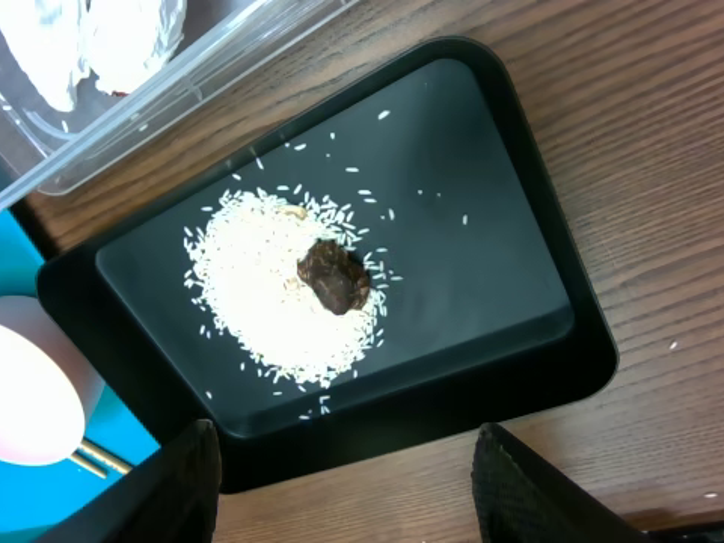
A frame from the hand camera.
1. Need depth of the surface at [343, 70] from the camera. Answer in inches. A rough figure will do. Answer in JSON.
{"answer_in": 9}
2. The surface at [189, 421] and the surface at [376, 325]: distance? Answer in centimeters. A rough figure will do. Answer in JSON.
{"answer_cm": 15}
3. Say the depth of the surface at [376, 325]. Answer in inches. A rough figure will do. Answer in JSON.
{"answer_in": 11}
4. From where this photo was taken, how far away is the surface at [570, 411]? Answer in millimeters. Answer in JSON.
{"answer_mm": 304}
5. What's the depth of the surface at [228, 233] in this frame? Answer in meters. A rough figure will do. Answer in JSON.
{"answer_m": 0.28}
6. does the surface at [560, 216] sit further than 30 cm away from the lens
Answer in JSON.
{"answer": false}
